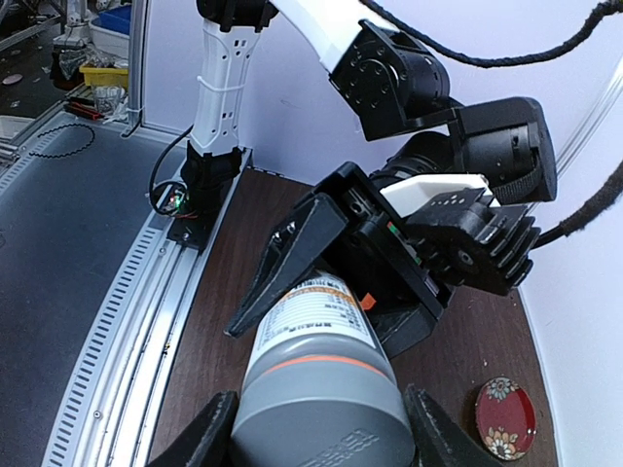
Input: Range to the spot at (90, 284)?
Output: roughly 41.2 centimetres
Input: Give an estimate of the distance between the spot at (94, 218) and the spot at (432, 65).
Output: roughly 55.4 centimetres
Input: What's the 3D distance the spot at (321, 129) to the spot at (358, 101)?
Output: roughly 49.2 centimetres
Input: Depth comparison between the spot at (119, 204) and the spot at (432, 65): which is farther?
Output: the spot at (119, 204)
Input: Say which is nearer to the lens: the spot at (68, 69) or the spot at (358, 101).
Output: the spot at (358, 101)
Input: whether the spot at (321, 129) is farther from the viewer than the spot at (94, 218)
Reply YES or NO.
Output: YES
